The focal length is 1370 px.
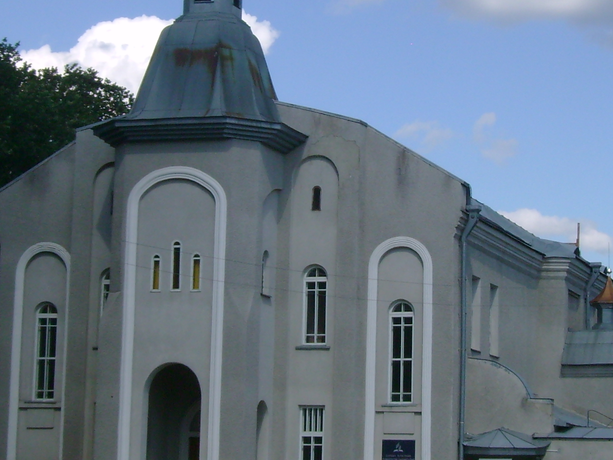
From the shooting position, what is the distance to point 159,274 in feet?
96.4

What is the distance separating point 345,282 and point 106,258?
5.43 meters

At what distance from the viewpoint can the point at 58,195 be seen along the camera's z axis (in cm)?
3266

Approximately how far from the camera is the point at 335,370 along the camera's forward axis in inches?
1182

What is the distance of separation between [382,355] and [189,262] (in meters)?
4.72

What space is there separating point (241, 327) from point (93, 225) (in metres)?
5.05

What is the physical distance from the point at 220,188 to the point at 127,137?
2451 mm

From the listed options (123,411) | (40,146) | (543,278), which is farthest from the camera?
(40,146)

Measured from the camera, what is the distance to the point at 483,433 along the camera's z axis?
30101 millimetres

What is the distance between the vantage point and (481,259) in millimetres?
32428

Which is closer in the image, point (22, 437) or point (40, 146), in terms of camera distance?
point (22, 437)

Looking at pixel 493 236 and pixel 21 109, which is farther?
pixel 21 109

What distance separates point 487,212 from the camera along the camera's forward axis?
116ft

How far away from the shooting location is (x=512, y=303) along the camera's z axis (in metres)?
34.5

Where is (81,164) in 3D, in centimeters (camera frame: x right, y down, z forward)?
(-524, -154, 3235)

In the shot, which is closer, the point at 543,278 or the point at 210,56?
the point at 210,56

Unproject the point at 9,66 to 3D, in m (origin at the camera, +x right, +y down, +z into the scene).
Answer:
(-10.24, -5.65, 47.99)

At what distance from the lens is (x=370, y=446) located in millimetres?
29625

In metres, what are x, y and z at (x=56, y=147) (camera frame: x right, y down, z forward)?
(-8.39, -2.78, 46.64)

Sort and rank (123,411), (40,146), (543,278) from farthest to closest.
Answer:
1. (40,146)
2. (543,278)
3. (123,411)

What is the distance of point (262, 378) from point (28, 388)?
610cm

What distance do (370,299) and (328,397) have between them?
232cm

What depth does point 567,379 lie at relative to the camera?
3569 cm
